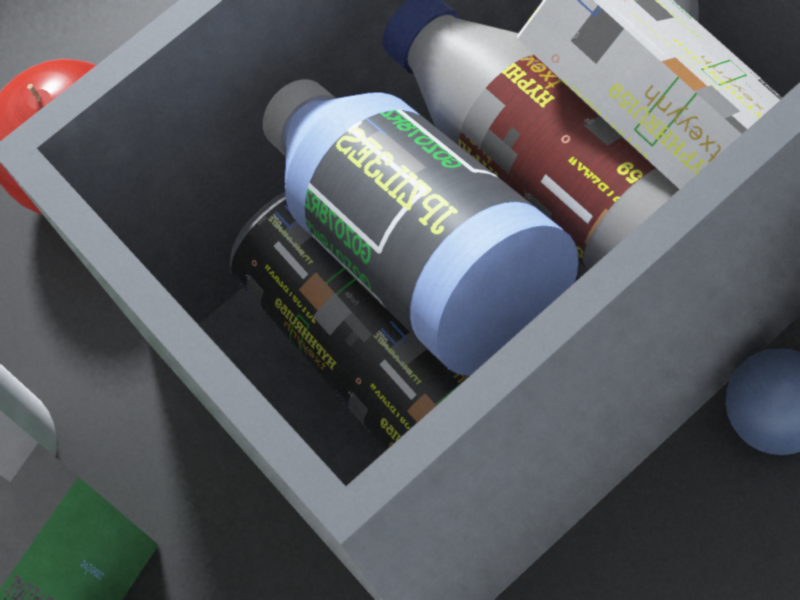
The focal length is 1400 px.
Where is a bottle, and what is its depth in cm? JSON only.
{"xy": [418, 221], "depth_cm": 46.5}
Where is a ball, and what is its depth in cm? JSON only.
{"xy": [767, 401], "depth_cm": 54.6}
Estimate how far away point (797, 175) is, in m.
0.47
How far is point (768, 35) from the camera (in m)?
0.61
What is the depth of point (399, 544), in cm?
45.0
